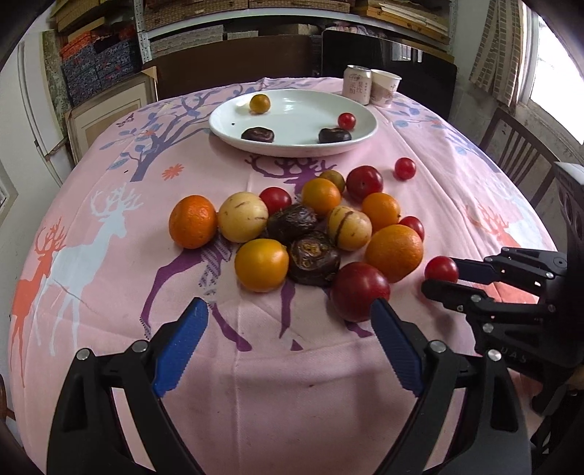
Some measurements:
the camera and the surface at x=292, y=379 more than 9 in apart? Nope
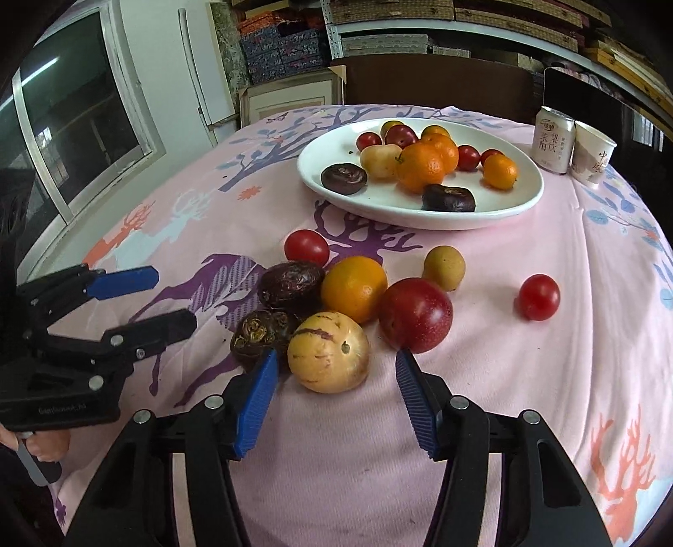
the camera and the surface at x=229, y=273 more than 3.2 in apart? Yep
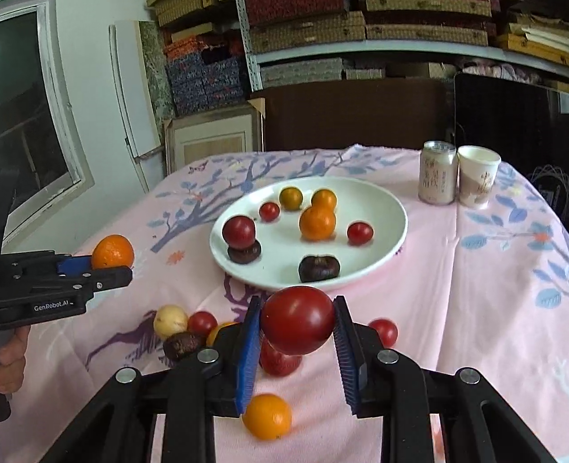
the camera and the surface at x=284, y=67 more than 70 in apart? Nope
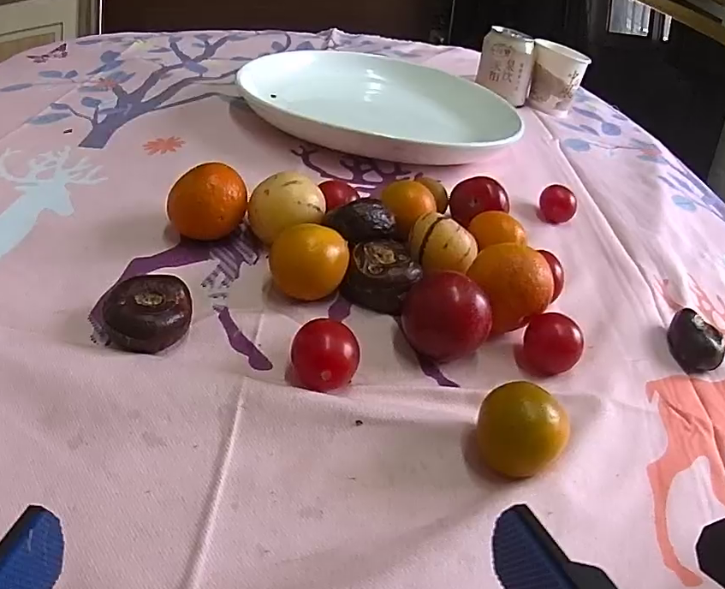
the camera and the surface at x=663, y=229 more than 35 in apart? Nope
